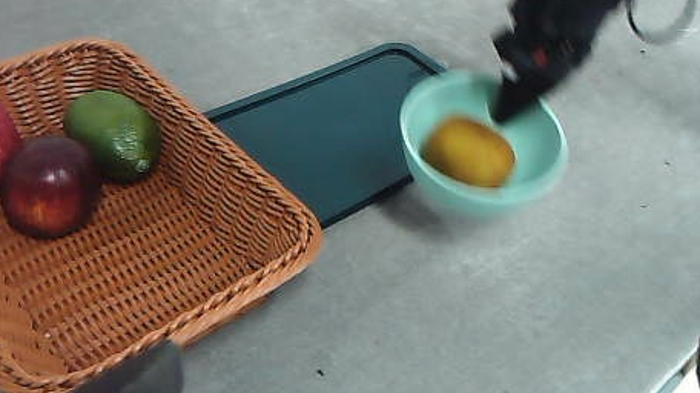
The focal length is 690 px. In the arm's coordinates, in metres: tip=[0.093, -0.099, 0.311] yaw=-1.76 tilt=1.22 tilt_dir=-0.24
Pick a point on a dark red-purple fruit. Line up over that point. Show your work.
Dark red-purple fruit: pixel (46, 184)
Going straight down, the gripper lands: below the image
Gap right in the image ~ -0.229 m
Gap up in the image ~ 0.268 m
Image right, in the arm's axes = (cos(yaw), sin(yaw)) = (cos(-1.76), sin(-1.76)) = (-0.188, -0.982)
Image up, in the arm's axes = (-sin(yaw), cos(yaw)) = (0.982, -0.188)
Move = gap right * image right + gap up * image up = -0.229 * (-0.188, -0.982) + 0.268 * (0.982, -0.188) = (0.306, 0.174) m
Target = tip + move = (0.093, -0.099) + (0.306, 0.174) = (0.399, 0.075) m
Distance to move = sqrt(0.306**2 + 0.174**2) = 0.352 m
Lined up before moving (within 0.02 m)? 0.352 >= 0.02, so no
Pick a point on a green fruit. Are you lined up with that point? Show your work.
Green fruit: pixel (115, 132)
Going straight down, the gripper lands: below the image
Gap right in the image ~ -0.207 m
Gap up in the image ~ 0.325 m
Image right, in the arm's axes = (cos(yaw), sin(yaw)) = (cos(-1.76), sin(-1.76)) = (-0.188, -0.982)
Image up, in the arm's axes = (-sin(yaw), cos(yaw)) = (0.982, -0.188)
Move = gap right * image right + gap up * image up = -0.207 * (-0.188, -0.982) + 0.325 * (0.982, -0.188) = (0.358, 0.142) m
Target = tip + move = (0.093, -0.099) + (0.358, 0.142) = (0.451, 0.043) m
Distance to move = sqrt(0.358**2 + 0.142**2) = 0.385 m
Lined up (within 0.02 m)? 0.385 >= 0.02, so no
